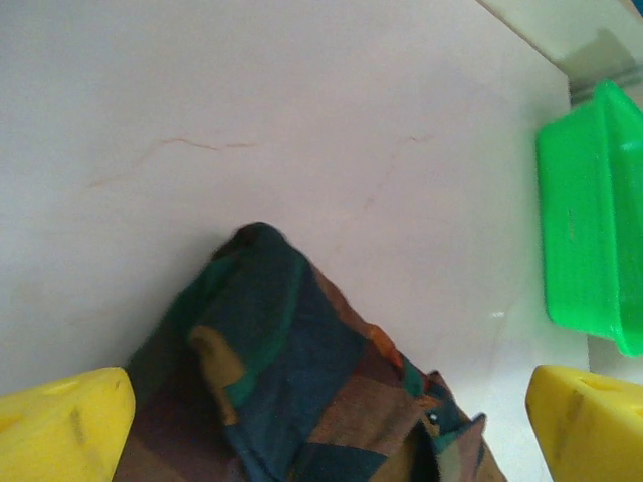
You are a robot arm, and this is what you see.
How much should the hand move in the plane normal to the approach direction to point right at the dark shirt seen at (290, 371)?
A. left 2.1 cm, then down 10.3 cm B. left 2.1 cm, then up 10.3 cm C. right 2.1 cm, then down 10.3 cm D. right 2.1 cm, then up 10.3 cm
A

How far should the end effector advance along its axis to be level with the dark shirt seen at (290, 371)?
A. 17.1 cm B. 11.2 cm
B

